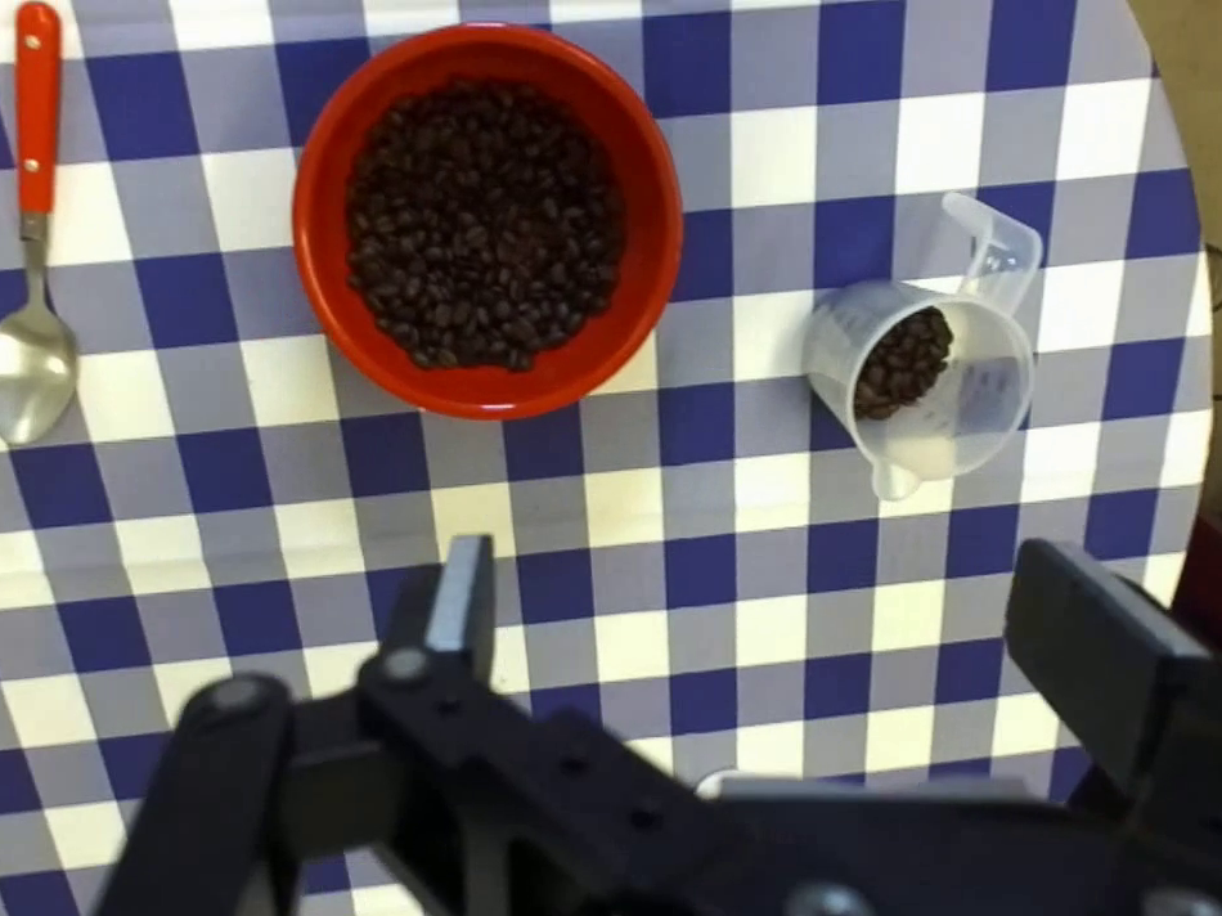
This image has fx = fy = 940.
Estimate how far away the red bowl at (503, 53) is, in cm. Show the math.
True span ≈ 16.2 cm
Opposite edges: (293, 221), (682, 221)
Apparent span = 682 − 293 = 389 px
Distance = focal length × true span / apparent span = 940 × 16.2 / 389 = 39.1 cm
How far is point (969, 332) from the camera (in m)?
0.451
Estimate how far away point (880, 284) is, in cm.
45.2
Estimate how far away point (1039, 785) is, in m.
0.597
